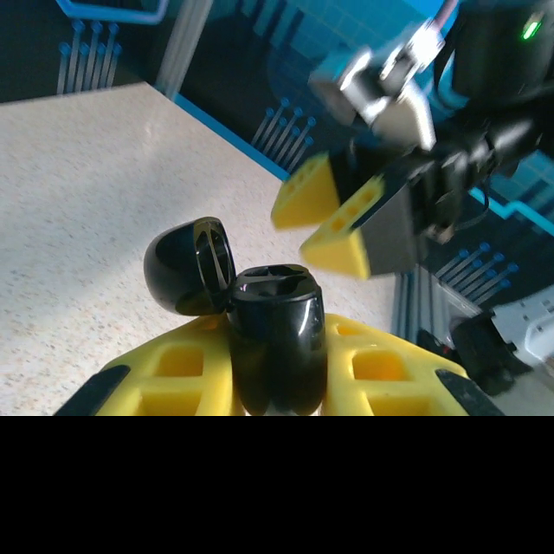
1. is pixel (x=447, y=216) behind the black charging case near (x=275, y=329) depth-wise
yes
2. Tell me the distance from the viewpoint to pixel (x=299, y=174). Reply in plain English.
Close to 26.1 cm.
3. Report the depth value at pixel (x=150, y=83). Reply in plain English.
The camera is 78.8 cm from pixel (x=150, y=83).
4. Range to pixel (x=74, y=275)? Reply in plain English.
It's about 37.3 cm away.
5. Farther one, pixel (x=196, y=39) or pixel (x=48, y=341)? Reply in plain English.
The more distant is pixel (x=196, y=39).
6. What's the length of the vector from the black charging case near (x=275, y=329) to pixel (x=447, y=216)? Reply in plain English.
That's roughly 17.2 cm.
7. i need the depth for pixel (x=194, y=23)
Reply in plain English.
Depth: 73.5 cm.
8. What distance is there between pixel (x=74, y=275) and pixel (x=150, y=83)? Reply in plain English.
55.9 cm or so.
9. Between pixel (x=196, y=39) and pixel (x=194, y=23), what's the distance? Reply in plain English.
roughly 3.2 cm
